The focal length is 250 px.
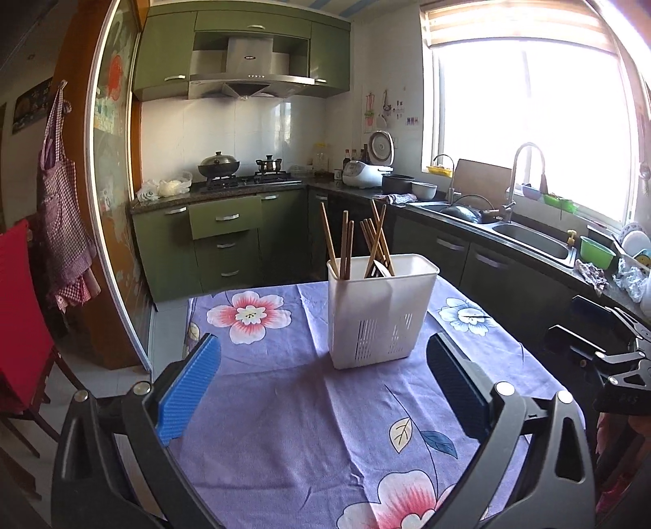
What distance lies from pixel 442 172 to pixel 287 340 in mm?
1467

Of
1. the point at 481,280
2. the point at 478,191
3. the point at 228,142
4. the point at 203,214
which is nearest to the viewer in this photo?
the point at 481,280

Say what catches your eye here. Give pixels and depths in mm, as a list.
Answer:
- purple flowered tablecloth (285,407): 289 mm
- sink (529,236): 876 mm
- white slotted utensil holder (379,313): 312 mm

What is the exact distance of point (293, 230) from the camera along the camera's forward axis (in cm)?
185.9

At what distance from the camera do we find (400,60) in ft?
4.333

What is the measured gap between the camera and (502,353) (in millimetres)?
355

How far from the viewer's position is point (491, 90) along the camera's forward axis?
0.974 meters

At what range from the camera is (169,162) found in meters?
1.637

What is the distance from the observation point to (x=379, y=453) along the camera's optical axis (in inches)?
8.92

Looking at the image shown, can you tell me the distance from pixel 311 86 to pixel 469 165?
1.309 metres

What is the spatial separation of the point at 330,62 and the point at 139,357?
2514 mm

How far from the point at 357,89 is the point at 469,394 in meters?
2.308

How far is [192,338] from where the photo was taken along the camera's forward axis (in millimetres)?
396

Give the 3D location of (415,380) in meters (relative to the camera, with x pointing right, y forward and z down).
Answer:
(0.137, 0.328, 0.169)

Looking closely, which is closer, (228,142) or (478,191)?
(478,191)

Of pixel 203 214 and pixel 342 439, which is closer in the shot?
pixel 342 439

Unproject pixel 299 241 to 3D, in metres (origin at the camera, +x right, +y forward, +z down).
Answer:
(-0.185, 1.926, -0.200)

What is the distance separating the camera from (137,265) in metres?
1.312
